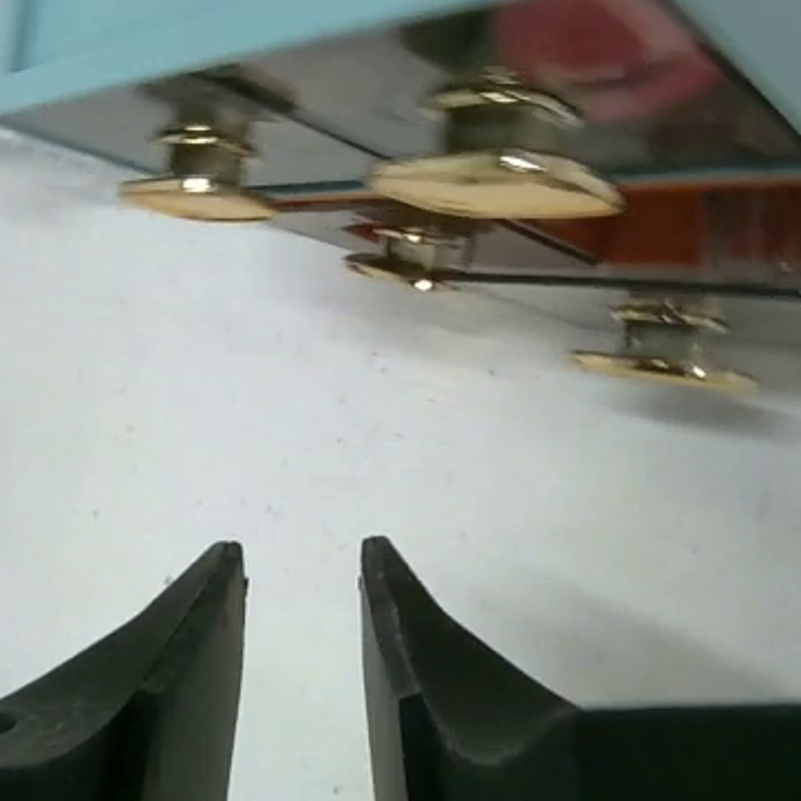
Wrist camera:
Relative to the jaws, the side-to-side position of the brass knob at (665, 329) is 7.8 cm right.
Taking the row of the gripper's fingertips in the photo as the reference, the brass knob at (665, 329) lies above it.
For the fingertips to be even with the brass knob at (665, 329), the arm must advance 5.9 cm.
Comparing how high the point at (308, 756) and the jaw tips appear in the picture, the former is lower.
